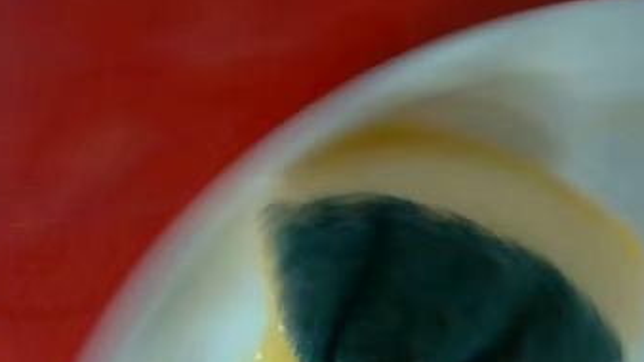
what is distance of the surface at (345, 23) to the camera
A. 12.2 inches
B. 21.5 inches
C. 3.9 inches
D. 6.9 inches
C
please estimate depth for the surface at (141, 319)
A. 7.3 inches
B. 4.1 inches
B
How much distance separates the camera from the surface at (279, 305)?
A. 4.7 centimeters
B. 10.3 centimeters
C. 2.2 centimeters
B
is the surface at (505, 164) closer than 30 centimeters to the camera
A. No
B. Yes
B
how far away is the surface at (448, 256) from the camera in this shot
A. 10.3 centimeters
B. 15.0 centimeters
A
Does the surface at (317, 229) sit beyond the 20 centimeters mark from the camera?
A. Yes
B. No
B
